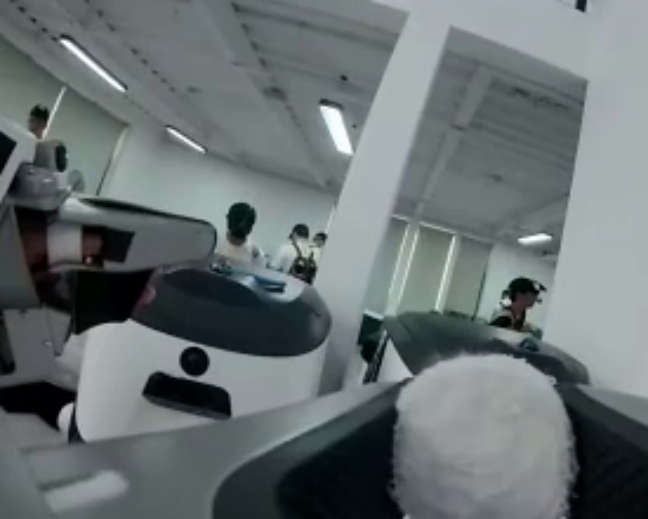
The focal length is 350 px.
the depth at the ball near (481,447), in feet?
0.3
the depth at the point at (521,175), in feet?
10.8
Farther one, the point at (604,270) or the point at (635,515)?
point at (604,270)
